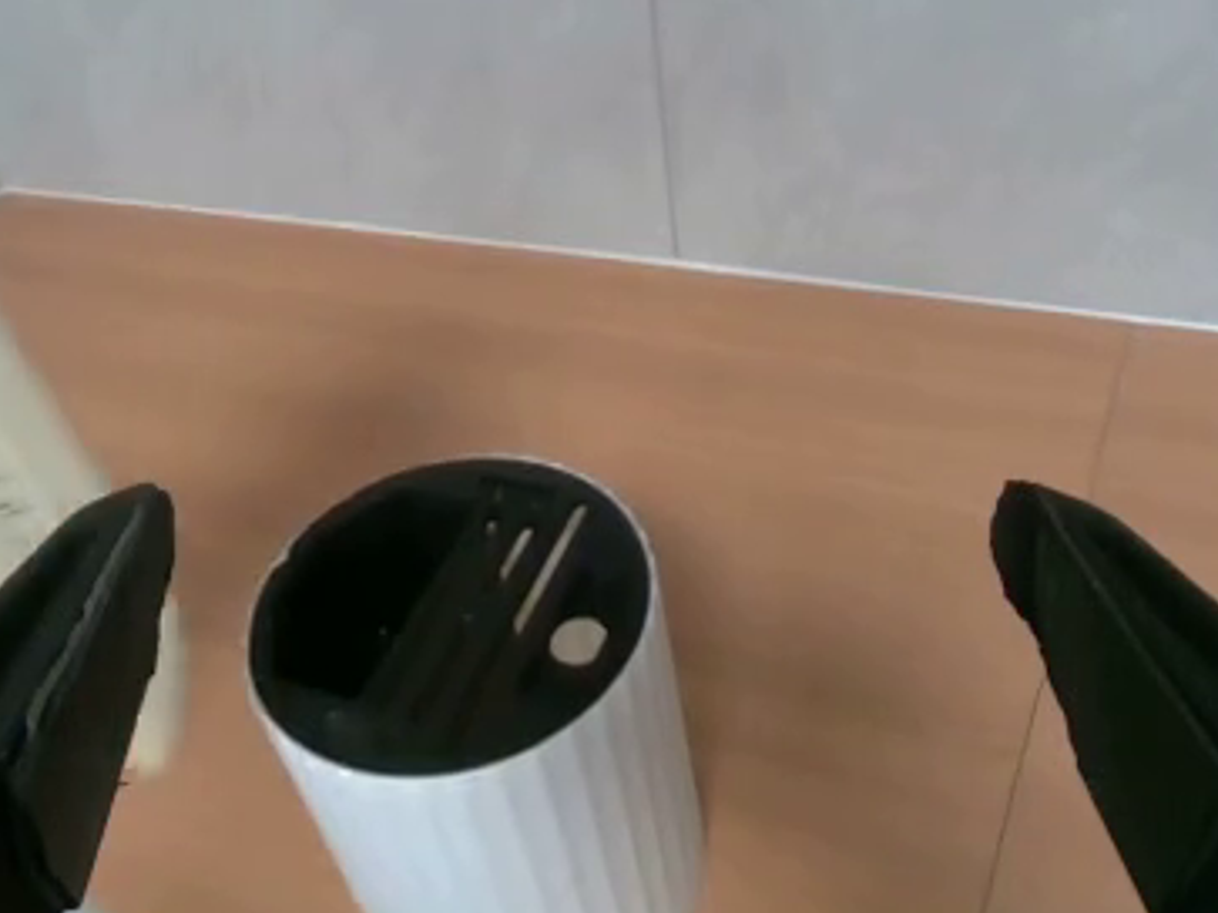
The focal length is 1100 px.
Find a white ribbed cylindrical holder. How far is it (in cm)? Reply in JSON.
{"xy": [518, 860], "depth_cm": 36.8}
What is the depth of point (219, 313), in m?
0.974
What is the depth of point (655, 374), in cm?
78.4
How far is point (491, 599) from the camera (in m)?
0.384
